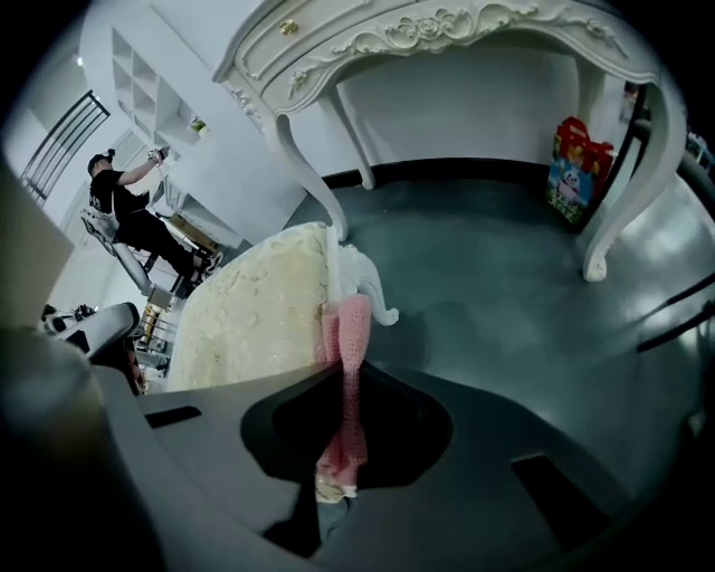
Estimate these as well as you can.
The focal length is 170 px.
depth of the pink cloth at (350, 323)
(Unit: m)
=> 0.10 metres
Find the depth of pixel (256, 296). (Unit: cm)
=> 14 centimetres
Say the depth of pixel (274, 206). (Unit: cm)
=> 102 centimetres
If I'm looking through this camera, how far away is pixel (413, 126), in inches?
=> 22 inches
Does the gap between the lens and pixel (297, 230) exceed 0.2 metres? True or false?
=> false
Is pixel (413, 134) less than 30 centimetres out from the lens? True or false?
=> false
